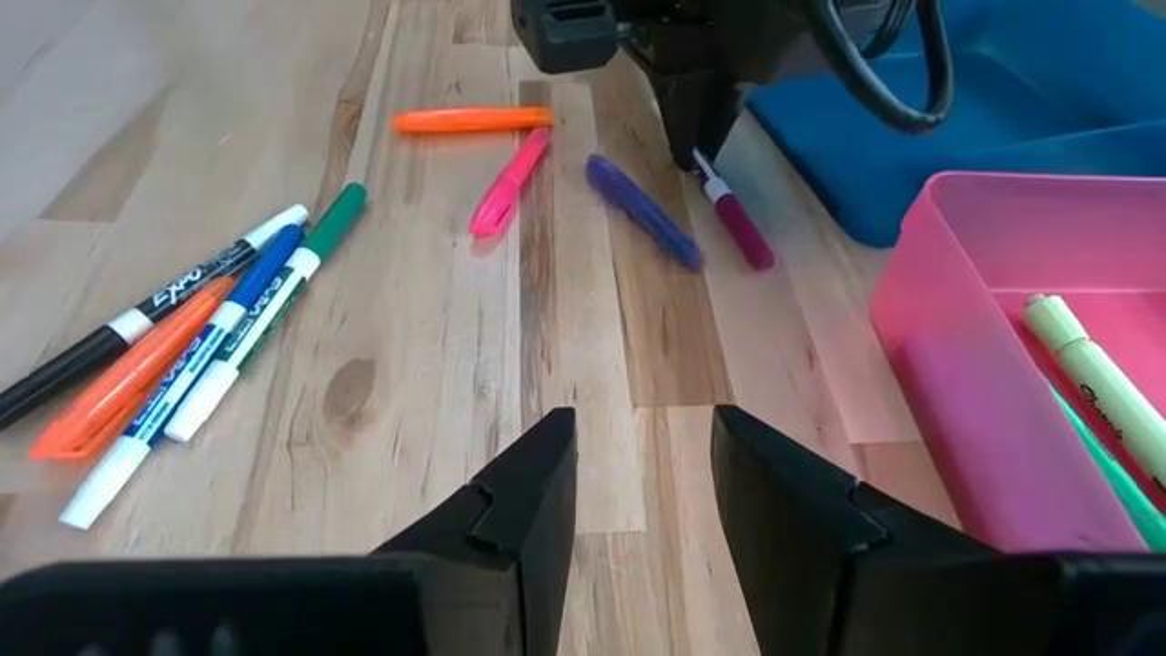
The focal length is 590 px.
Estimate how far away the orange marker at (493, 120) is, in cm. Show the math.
Actual span ≈ 8.7 cm
Endpoints: (392, 120), (552, 120)
Span in the image = 552 − 392 = 160 px
Depth = focal length × actual span / span in the image = 590 × 8.7 / 160 = 32.1 cm
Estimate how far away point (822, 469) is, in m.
0.078
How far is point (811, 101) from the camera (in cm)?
38.2
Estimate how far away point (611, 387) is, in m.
0.242
